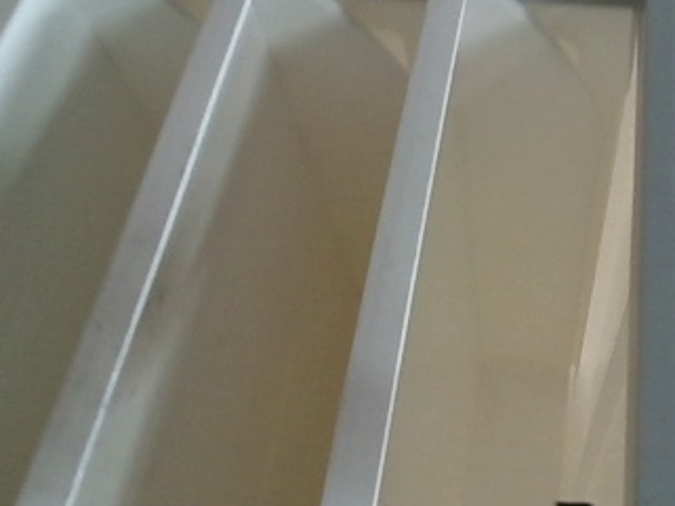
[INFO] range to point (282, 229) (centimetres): 28
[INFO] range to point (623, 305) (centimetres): 19
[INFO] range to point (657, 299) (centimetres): 18
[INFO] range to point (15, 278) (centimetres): 26
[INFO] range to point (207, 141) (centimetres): 23
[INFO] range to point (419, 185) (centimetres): 21
